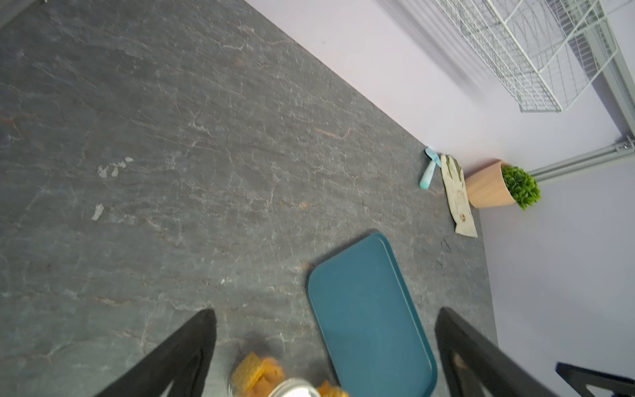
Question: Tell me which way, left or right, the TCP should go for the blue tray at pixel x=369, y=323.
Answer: right

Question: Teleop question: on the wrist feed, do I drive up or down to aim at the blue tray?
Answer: down

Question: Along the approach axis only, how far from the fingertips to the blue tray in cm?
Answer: 19.9

